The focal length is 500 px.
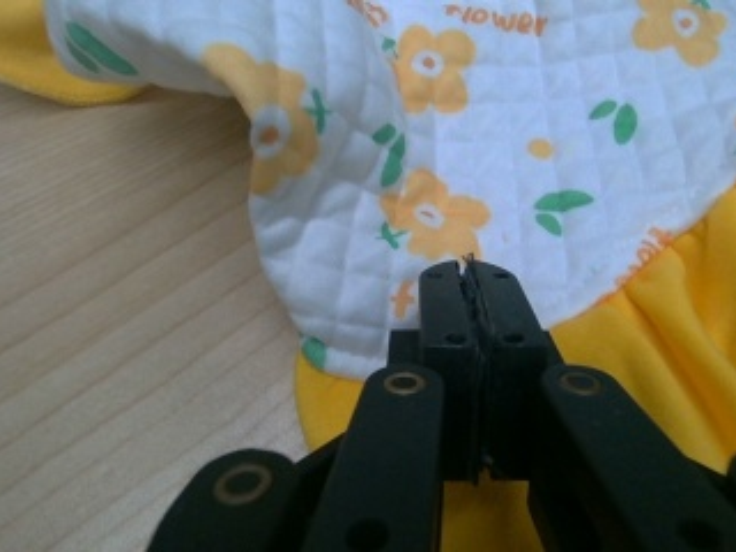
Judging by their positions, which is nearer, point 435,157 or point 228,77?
point 228,77

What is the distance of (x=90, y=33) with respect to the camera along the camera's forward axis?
0.107 metres

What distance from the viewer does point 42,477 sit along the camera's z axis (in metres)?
0.109

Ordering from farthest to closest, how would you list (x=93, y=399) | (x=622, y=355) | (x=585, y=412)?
(x=93, y=399) > (x=622, y=355) > (x=585, y=412)

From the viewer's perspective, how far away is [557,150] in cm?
11.6

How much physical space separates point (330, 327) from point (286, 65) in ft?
0.157

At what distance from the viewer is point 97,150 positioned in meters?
0.142

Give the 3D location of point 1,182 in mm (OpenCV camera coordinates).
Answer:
(-96, -24, 139)

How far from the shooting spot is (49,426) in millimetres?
113

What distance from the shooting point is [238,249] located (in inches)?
5.05

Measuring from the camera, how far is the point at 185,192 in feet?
0.446

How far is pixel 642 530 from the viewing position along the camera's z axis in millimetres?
45

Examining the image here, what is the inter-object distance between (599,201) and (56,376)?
0.134m

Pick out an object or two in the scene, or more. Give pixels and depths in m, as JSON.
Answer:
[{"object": "quilted white bodice", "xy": [520, 139], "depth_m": 0.118}]

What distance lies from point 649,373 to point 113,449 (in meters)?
0.111

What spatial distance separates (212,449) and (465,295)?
6.4cm

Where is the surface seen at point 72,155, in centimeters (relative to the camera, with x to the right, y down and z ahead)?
(-7.9, -3.3, 14.2)

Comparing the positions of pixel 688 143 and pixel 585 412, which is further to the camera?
pixel 688 143
